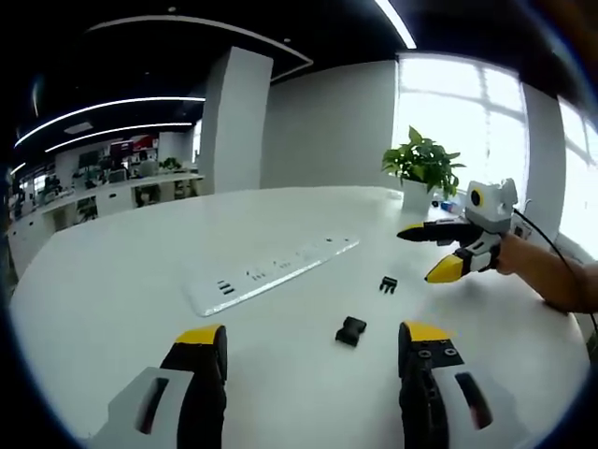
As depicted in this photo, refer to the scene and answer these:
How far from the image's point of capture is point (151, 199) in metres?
3.007

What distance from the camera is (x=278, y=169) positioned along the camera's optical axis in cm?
332.0

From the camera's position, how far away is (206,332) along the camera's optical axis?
8.7cm

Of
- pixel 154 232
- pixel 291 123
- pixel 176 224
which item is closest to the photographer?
pixel 154 232

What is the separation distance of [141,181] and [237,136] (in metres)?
1.321

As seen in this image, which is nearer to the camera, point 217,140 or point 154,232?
point 154,232

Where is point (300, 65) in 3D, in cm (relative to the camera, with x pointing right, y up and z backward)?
(-12.5, 272.2, -231.3)

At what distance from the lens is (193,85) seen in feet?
8.785

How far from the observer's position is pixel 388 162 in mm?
845

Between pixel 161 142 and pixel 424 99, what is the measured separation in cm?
636.5

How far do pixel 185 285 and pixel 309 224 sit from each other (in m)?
0.295

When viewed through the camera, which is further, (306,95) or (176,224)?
(306,95)

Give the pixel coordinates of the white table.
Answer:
[112, 309]

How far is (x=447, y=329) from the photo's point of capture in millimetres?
152

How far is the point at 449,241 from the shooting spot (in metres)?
0.267

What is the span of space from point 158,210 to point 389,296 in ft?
2.035

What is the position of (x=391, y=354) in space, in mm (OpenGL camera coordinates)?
(69, -99, -133)

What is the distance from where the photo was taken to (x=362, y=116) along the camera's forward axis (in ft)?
7.106
